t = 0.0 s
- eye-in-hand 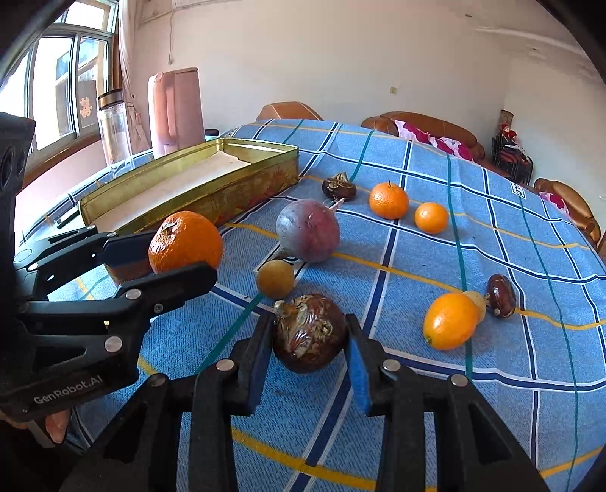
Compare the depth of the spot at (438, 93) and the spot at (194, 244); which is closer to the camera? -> The nearer one is the spot at (194, 244).
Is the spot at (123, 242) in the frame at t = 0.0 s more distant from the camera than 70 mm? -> Yes.
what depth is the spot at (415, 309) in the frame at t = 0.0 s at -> The camera is 154 mm from the spot at (415, 309) in the frame at t = 0.0 s.
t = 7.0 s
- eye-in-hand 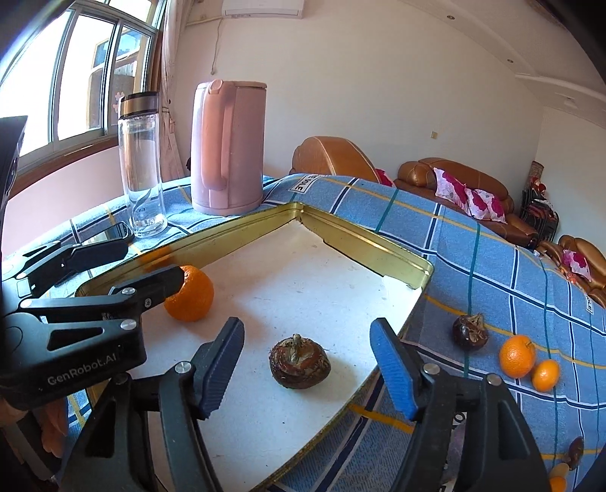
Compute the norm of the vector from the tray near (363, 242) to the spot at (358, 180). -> About 180 mm apart.
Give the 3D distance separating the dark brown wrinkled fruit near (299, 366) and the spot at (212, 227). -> Just about 160 mm.
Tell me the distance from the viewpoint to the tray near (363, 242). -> The depth is 262 mm.
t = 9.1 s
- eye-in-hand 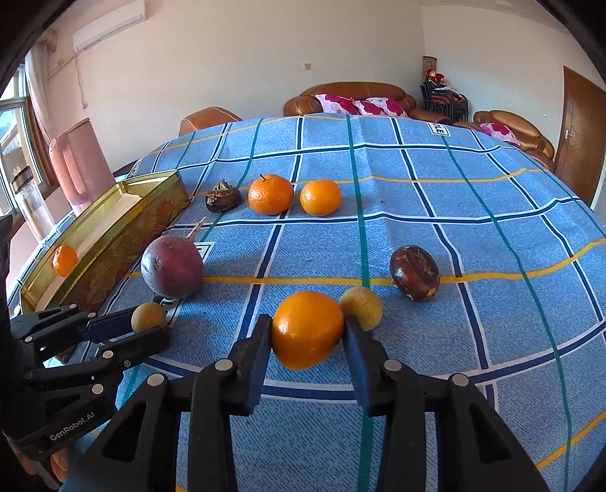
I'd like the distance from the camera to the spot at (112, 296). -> The depth is 175 mm.
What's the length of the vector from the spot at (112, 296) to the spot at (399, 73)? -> approx 4100 mm
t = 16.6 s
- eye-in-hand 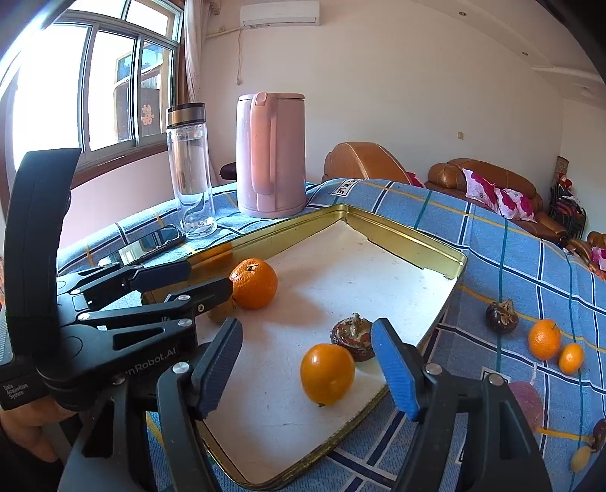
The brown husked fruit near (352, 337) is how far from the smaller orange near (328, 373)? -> It comes to 41 mm.
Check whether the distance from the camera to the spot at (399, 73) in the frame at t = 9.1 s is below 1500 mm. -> No.
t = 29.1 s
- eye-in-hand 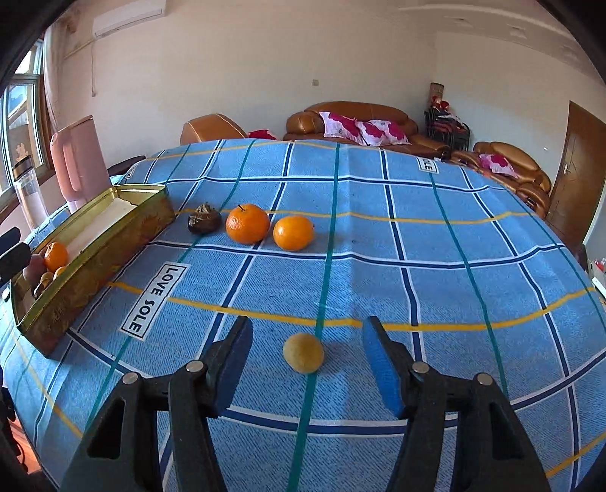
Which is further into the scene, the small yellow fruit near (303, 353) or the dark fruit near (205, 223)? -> That would be the dark fruit.
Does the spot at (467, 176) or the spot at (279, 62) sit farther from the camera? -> The farther one is the spot at (279, 62).
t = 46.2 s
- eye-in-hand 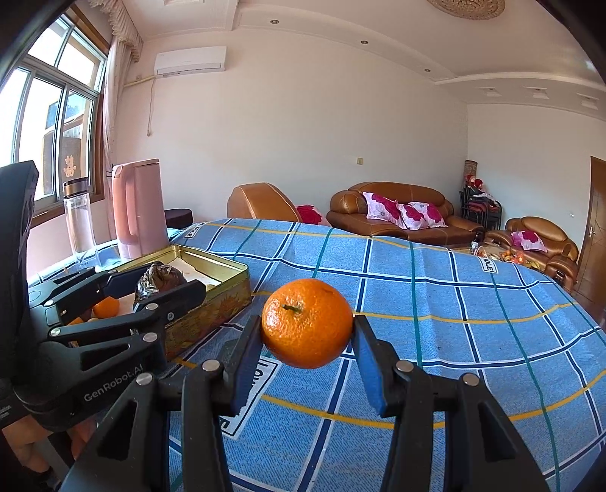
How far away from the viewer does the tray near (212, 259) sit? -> Close to 350 mm.
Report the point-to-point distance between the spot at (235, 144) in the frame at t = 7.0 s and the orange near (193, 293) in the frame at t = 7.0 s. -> That's roughly 248 mm.
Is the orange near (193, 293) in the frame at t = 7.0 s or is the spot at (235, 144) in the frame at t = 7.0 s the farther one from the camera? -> I think the spot at (235, 144) in the frame at t = 7.0 s.
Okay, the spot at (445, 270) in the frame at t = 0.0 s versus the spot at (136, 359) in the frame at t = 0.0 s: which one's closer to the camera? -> The spot at (136, 359) in the frame at t = 0.0 s.
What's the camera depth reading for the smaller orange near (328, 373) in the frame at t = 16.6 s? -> The depth is 126 mm.
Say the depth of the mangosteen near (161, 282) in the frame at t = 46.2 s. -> Roughly 131 mm from the viewpoint.
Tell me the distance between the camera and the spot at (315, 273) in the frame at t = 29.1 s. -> 212 mm or so.
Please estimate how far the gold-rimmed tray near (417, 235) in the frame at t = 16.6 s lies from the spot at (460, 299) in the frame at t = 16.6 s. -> Estimated: 94 mm.
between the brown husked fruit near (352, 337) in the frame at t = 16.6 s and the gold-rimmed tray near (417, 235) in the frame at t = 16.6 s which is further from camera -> The gold-rimmed tray is further away.
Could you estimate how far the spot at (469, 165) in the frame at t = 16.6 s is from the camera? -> The spot at (469, 165) in the frame at t = 16.6 s sits about 1976 mm away.
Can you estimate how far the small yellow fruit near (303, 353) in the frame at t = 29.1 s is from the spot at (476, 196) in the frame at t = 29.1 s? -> They're about 348 mm apart.
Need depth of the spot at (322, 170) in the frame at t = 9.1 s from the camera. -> The depth is 291 mm.
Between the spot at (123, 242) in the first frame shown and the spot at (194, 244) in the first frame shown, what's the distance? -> About 53 mm apart.
